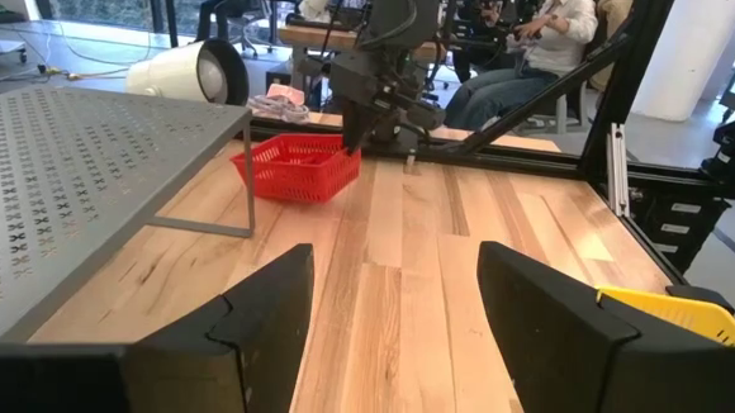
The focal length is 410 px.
> I'm teleoperating. How do I nudge the gripper in its own frame to get to the yellow basket at 697,316?
(A) right by 28.4cm, down by 17.2cm and forward by 20.3cm
(B) right by 28.4cm, up by 17.2cm and forward by 20.3cm
(C) left by 28.4cm, down by 17.2cm and forward by 20.3cm
(D) left by 28.4cm, up by 17.2cm and forward by 20.3cm
A
> How far to go forward till I'm level with the red basket at 312,171?
(A) 4.1cm
(B) 37.1cm
(C) 8.5cm
(D) 17.8cm
B
> Does the red basket at 312,171 lie left or right of the jaws?
(A) right
(B) left
B
